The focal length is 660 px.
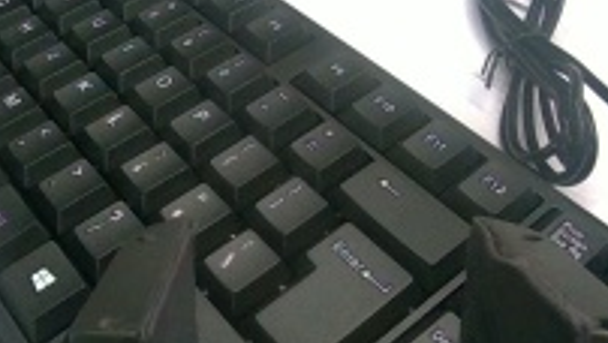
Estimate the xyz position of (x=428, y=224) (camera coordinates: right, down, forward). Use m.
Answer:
(0.029, 0.013, 0.155)

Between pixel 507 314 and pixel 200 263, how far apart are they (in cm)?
8.4

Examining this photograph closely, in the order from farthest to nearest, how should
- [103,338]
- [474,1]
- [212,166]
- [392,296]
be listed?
[474,1] > [212,166] > [392,296] > [103,338]

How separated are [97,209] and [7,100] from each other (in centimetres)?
5.1

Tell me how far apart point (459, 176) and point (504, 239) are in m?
0.08

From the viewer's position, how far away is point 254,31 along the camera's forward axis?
20.3 cm

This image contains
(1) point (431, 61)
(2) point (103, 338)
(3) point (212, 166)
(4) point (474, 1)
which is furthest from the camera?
(4) point (474, 1)

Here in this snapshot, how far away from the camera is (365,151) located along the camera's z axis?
17.3 centimetres

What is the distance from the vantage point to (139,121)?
0.588ft

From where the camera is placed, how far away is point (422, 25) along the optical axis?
244 millimetres

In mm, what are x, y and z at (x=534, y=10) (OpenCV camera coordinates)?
(81, -57, 243)

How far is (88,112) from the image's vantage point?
0.602 ft

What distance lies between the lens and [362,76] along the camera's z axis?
190mm

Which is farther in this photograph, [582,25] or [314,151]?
[582,25]

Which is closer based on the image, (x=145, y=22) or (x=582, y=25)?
(x=145, y=22)

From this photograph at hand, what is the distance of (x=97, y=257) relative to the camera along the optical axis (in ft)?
0.49

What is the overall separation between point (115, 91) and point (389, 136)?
8.2 centimetres

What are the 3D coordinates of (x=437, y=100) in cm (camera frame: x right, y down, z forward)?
(4.3, -2.2, 21.8)

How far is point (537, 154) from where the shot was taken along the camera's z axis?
0.18m

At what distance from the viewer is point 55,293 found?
0.475 feet

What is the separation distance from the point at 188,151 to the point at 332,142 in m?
0.04

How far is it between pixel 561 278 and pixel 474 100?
144mm

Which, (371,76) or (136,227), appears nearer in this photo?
(136,227)
